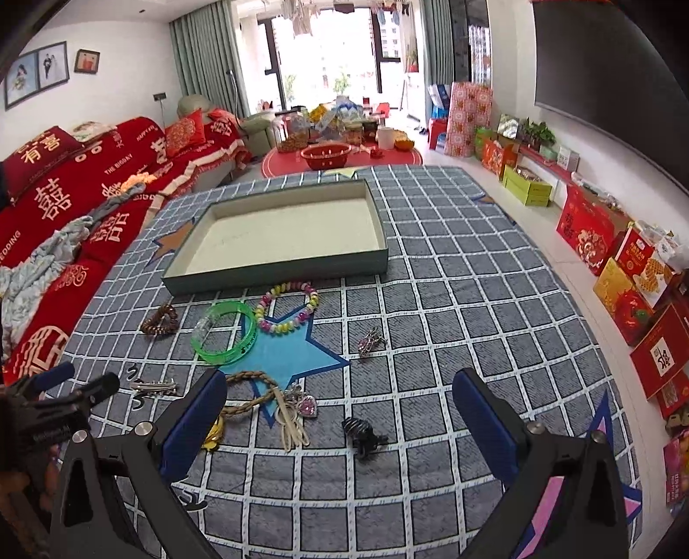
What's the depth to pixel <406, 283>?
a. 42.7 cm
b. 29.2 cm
b.
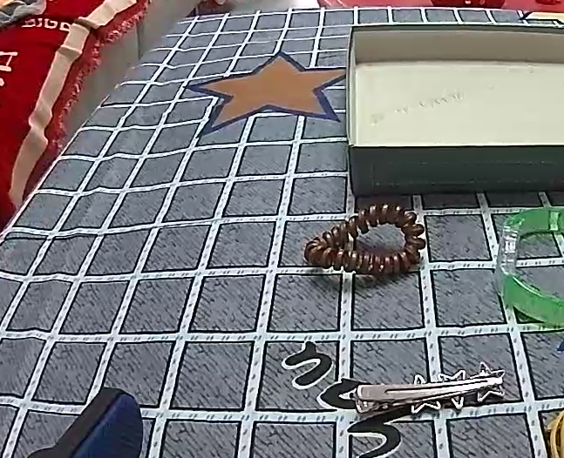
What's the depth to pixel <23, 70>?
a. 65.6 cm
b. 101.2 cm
b.
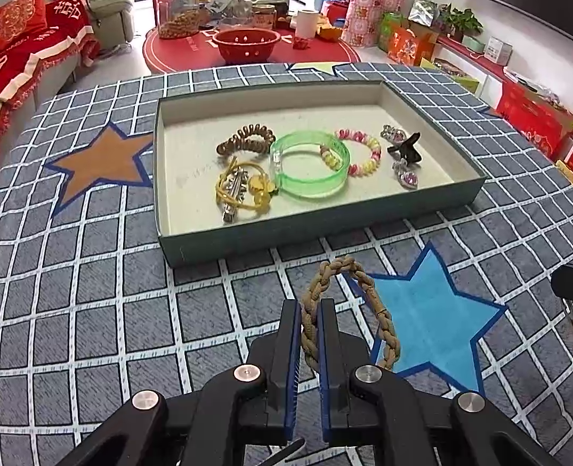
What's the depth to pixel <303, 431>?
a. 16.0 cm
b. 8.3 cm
a.
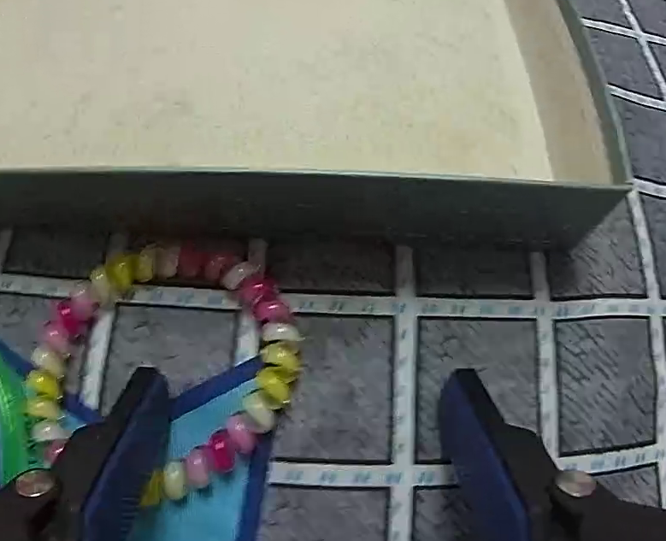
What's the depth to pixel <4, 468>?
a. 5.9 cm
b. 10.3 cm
b.
